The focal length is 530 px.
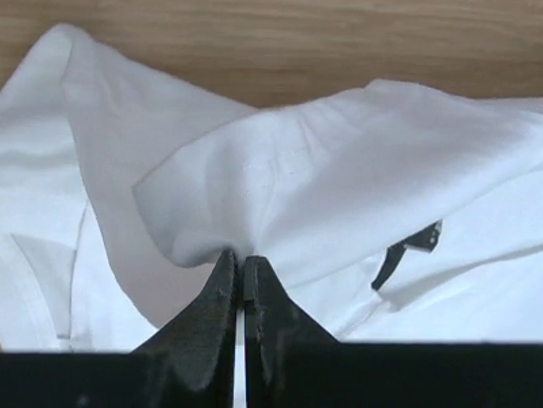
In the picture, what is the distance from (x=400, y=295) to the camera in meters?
0.355

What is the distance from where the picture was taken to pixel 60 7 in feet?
0.777

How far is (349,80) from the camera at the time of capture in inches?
11.74

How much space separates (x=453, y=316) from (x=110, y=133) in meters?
0.270

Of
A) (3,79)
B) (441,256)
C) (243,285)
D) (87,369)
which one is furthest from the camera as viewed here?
(441,256)

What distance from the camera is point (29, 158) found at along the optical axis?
0.817 ft

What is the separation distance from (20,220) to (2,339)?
65 mm

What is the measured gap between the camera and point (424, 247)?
34.4 cm

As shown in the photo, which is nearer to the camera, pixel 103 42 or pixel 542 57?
pixel 103 42

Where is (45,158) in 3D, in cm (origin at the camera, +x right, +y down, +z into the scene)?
(-10.9, -2.2, 25.2)

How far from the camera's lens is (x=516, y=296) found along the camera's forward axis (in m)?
0.396

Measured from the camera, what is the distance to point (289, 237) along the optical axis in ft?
0.550

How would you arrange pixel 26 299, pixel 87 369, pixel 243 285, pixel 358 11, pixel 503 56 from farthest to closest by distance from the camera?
pixel 503 56, pixel 358 11, pixel 26 299, pixel 243 285, pixel 87 369

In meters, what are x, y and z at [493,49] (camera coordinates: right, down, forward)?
(0.137, -0.095, 0.328)

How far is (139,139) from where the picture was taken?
0.239m

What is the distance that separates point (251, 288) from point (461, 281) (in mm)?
294

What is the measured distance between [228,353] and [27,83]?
20.5 cm

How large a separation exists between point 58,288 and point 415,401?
269 millimetres

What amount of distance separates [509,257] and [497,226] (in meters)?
0.030

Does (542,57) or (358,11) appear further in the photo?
(542,57)

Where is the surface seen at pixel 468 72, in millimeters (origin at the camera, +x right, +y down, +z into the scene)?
(120, -81, 326)

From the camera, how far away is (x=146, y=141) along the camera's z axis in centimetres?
23.9

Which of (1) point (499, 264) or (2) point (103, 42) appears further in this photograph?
(1) point (499, 264)
